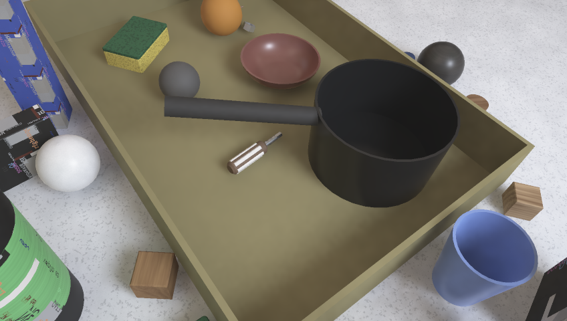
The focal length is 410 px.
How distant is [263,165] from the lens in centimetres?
52.8

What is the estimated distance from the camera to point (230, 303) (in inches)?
16.36

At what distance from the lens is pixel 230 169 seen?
50.8cm

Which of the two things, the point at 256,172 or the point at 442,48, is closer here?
the point at 256,172

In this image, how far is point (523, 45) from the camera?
0.74 metres

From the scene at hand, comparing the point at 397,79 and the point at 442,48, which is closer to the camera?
the point at 397,79

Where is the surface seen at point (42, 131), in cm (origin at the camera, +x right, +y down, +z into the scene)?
(-27.7, -3.3, 46.7)

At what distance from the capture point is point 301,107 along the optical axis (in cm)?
46.0

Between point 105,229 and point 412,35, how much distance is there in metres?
0.60

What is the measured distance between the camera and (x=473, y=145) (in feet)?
1.79

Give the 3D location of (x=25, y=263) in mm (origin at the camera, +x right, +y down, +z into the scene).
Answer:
(-192, 77, 302)

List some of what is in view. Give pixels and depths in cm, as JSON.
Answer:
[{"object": "ball", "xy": [179, 79], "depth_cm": 54.7}, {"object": "sponge", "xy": [136, 44], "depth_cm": 61.4}, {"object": "bowl", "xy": [280, 60], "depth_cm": 65.7}, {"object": "cup", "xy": [487, 254], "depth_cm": 43.3}]

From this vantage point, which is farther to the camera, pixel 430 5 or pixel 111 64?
pixel 430 5

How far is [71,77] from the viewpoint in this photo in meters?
0.51

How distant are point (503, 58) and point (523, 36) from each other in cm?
9.4

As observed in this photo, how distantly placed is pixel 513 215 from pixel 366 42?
318mm

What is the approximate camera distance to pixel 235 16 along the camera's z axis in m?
0.65

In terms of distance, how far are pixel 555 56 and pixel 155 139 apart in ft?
2.30
